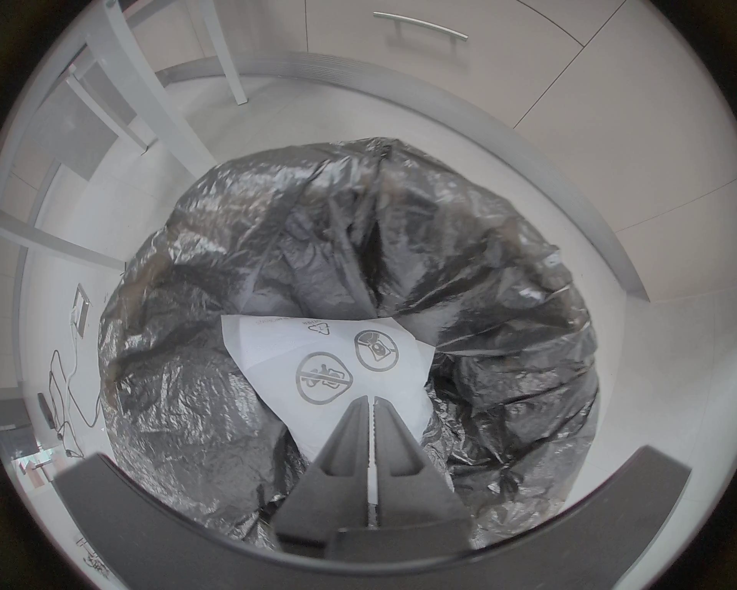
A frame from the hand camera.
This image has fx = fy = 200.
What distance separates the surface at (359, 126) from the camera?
34.4 centimetres

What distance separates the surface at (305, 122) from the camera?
33.2 centimetres

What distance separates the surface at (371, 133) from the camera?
34.4 centimetres

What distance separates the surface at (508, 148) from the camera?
33.3 centimetres

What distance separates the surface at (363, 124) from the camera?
34.6 centimetres

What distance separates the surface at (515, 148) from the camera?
31.8 centimetres

